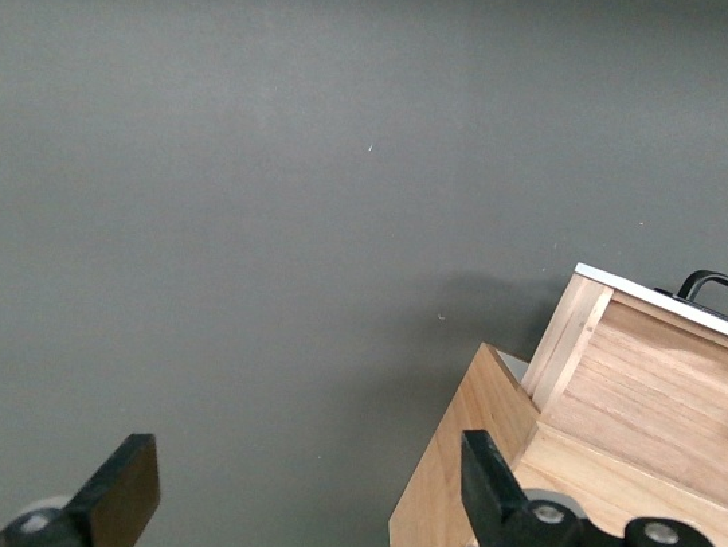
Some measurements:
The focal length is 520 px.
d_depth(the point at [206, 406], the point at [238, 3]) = 8 centimetres.
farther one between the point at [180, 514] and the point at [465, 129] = The point at [180, 514].
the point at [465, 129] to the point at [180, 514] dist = 58 centimetres.
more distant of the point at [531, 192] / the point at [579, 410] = The point at [531, 192].
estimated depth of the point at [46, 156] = 57 centimetres.
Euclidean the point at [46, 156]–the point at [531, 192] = 54 centimetres.
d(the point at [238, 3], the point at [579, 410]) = 53 centimetres.
